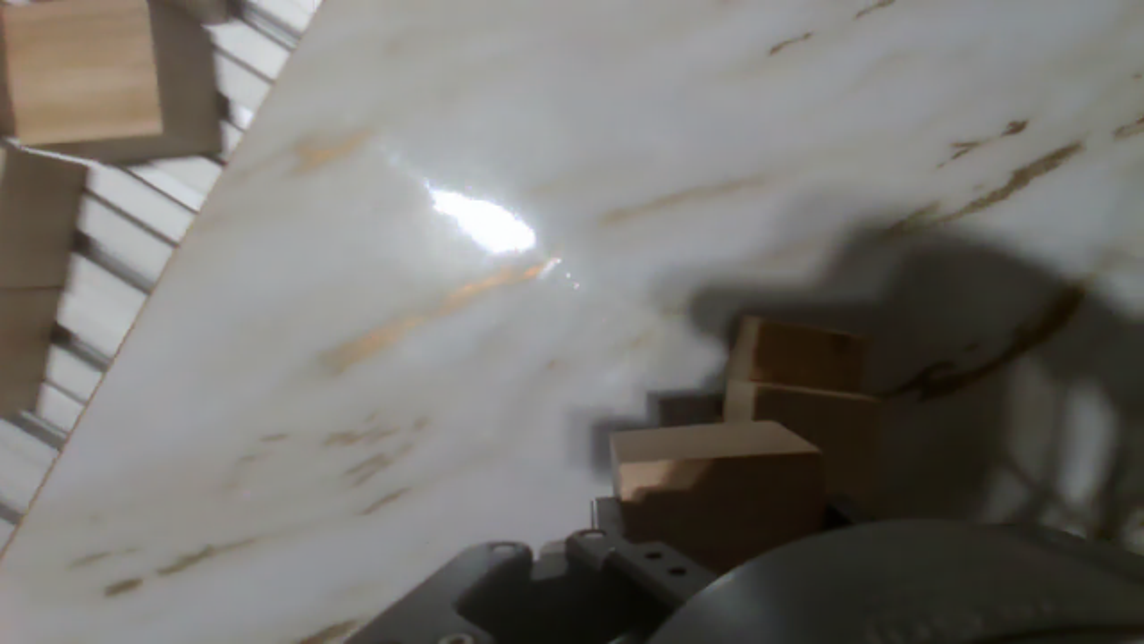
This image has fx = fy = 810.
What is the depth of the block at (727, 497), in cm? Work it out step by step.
Real size ≈ 4.5 cm
Endpoints: (620, 505), (822, 490)
Size in the image = sqrt((822 - 620)^2 + (505 - 490)^2) = 203 px
Distance = focal length * real size / size in the image = 810 * 4.5 / 203 = 18.0 cm
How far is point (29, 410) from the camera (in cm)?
39.9
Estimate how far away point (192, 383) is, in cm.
39.9
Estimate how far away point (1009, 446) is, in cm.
40.9
